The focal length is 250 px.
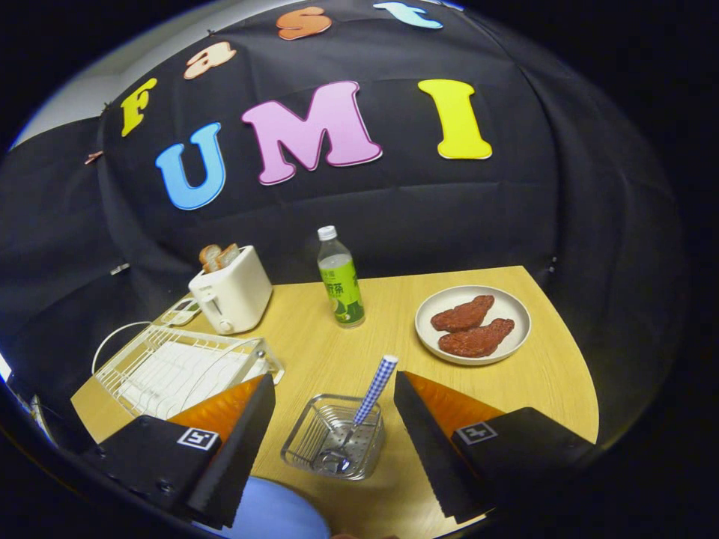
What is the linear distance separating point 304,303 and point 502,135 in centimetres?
75.9

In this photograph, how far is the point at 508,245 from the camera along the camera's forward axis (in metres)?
0.639

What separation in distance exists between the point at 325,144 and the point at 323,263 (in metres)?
0.402

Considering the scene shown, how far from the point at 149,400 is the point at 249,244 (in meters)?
0.594

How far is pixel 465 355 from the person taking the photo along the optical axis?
0.305 meters

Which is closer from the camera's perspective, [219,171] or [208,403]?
[208,403]

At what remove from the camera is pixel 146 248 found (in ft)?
2.559

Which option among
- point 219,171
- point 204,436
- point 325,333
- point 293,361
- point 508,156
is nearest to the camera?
point 204,436

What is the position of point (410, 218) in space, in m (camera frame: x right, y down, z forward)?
(0.137, -0.155, 0.637)

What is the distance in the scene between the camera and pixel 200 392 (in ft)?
1.038

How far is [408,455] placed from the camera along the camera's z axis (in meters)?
0.190

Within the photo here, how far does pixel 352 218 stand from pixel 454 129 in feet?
1.343

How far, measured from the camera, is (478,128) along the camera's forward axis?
1.636 feet

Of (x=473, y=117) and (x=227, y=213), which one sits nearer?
(x=473, y=117)

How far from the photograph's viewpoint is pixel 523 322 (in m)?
0.320

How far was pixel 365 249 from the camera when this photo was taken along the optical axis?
0.688 m

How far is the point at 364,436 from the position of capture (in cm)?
21.8

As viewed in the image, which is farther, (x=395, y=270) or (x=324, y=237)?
(x=395, y=270)

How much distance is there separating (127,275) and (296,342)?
1042mm

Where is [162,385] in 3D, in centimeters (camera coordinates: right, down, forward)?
(-40.4, 27.8, 32.9)

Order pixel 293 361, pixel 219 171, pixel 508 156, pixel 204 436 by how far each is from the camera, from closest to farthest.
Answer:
pixel 204 436 < pixel 293 361 < pixel 508 156 < pixel 219 171

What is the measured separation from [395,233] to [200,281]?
19.88 inches

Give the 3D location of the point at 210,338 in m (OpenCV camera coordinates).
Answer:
(-0.261, 0.140, 0.361)
